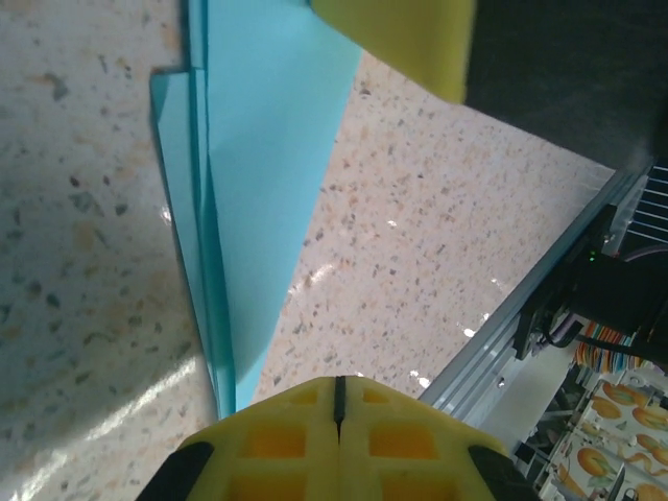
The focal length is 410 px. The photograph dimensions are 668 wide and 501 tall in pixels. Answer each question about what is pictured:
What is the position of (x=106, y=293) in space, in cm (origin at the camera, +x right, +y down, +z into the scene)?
(-4.3, 0.8, 7.6)

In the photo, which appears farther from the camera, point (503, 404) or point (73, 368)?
point (503, 404)

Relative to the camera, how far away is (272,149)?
9.0 centimetres

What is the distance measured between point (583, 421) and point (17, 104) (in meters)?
4.552

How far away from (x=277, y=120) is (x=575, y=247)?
14.79 inches

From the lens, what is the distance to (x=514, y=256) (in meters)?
0.257

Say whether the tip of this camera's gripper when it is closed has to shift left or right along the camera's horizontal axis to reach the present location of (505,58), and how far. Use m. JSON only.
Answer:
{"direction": "right", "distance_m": 0.025}

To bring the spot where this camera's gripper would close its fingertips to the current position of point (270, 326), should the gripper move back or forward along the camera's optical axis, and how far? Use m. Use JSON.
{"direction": "forward", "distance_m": 0.020}

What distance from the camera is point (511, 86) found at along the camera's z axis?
6.3 cm

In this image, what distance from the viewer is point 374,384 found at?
8.4cm

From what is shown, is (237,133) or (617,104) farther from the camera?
(237,133)

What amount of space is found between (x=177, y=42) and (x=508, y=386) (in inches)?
17.09

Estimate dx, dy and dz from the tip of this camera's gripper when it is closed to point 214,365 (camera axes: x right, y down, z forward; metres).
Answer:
(-0.031, -0.005, 0.008)

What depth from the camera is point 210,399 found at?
0.107m

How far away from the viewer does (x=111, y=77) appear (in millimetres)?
63

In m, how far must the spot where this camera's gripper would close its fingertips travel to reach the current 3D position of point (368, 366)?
0.077

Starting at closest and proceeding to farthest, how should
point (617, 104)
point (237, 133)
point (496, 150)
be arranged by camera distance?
point (617, 104) → point (237, 133) → point (496, 150)

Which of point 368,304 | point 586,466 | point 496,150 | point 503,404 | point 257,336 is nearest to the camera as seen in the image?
point 257,336

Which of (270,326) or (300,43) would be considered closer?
(300,43)

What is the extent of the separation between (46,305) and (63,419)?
2.6 cm

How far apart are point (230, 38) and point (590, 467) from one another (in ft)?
15.683

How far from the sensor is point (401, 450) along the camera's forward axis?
0.236 feet

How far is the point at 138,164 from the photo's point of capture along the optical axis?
71 millimetres

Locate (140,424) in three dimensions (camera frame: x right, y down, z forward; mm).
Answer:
(-45, 40, 93)

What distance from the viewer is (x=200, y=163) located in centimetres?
7.9

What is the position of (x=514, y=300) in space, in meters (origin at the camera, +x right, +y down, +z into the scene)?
(0.134, 0.037, 0.300)

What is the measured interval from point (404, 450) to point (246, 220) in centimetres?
5.7
